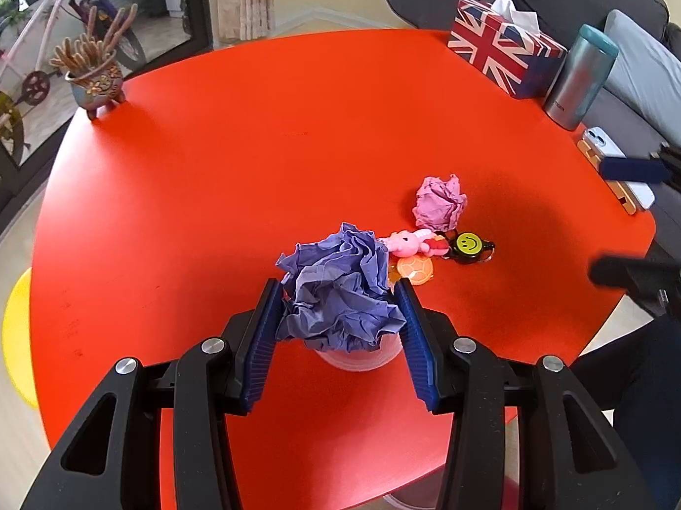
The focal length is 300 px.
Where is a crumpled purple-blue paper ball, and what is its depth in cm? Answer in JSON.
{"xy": [340, 299], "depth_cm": 10.1}
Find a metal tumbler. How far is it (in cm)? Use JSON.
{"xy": [580, 79], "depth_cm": 28.5}
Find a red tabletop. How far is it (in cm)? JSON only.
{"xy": [247, 175], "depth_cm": 24.7}
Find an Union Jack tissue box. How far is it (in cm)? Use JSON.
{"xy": [503, 47], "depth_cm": 34.1}
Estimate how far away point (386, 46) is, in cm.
41.7
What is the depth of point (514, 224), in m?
0.239
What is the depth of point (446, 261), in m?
0.215
